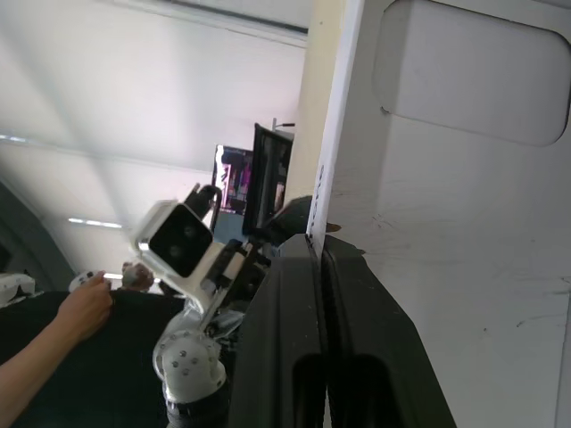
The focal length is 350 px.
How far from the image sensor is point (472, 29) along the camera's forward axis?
0.117 metres

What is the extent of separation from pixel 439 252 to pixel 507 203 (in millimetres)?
29

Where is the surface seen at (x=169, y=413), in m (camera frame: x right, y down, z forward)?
(-0.106, 0.190, 0.331)

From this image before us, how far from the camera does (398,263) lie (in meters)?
0.116

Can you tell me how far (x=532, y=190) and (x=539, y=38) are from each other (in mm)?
52

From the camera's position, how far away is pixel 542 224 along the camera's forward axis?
120 millimetres

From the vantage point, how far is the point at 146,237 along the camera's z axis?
0.738 feet

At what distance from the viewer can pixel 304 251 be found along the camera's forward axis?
0.086 m

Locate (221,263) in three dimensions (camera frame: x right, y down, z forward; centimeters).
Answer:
(-4.2, 3.5, 24.8)

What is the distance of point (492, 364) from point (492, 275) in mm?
33

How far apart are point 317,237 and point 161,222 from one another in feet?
0.541

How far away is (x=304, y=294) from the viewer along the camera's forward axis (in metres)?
0.069

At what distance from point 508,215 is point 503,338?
4.3 centimetres

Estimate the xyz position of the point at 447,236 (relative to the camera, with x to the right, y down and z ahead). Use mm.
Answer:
(55, 8, 116)

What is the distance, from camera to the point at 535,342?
124 millimetres

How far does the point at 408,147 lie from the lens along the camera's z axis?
0.378ft

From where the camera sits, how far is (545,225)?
120 mm

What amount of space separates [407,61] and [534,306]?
3.74 inches
